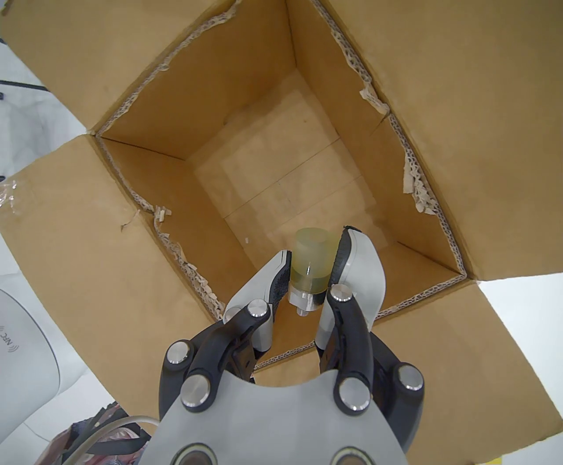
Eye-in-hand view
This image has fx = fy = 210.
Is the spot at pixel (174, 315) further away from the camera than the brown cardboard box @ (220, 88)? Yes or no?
No.
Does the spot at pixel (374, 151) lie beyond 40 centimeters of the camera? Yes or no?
No.
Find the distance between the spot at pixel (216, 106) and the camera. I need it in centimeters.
About 26.4 centimeters from the camera.
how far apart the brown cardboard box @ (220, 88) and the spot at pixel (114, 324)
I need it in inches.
About 10.7 inches.
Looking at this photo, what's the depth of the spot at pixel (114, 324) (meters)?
0.193 meters, roughly.
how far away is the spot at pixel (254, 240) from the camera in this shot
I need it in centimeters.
Roughly 35.1 centimeters.
